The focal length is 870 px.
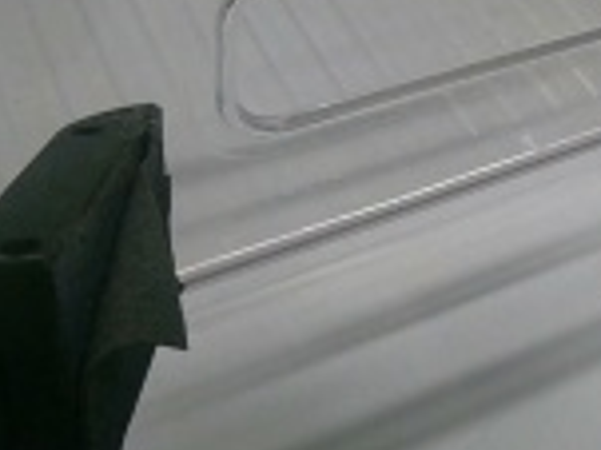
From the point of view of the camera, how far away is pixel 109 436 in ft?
0.286

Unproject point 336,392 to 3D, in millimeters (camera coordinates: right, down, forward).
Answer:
(6, 29, 148)

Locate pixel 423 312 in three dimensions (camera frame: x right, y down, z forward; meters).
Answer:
(0.023, 0.016, 0.158)

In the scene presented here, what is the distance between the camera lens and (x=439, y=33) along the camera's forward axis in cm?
19.7

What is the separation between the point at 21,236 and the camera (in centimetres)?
7.8

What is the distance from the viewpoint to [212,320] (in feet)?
0.505

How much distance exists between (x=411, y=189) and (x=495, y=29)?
5.3 centimetres

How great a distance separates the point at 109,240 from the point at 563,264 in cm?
10.5

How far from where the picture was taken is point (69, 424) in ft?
0.263

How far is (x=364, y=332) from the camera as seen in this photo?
15.5cm

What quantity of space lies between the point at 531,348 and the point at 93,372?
0.313ft

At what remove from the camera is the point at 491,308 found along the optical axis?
0.522 feet

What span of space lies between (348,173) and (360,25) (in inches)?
1.65

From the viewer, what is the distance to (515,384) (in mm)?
151

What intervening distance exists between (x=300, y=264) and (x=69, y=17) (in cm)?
7.6

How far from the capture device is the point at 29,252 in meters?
0.076

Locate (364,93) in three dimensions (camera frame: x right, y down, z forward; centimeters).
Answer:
(1.4, -2.8, 18.4)
